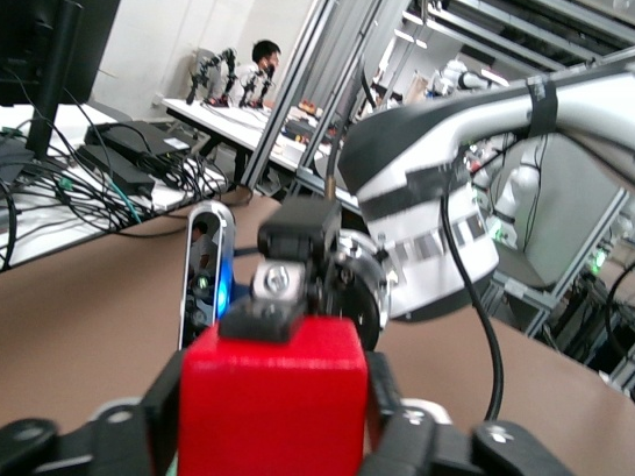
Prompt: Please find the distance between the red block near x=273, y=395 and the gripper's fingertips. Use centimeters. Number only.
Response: 5.7

